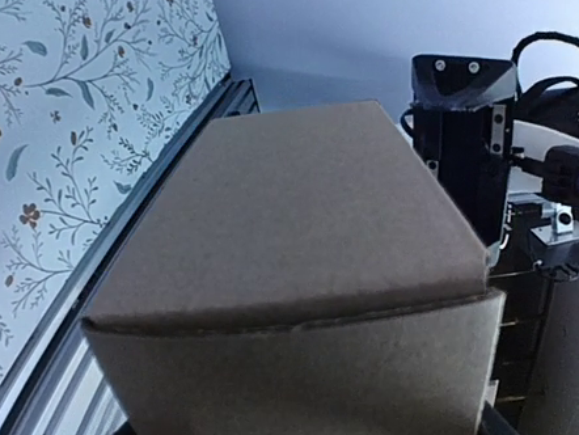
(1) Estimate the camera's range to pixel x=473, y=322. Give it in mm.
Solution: 59 mm.
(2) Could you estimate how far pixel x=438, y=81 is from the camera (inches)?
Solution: 9.4 in.
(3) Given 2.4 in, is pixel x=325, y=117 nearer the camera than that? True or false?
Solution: False.
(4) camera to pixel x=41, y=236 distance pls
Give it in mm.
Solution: 287 mm.
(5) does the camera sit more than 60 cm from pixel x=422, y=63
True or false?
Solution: False.
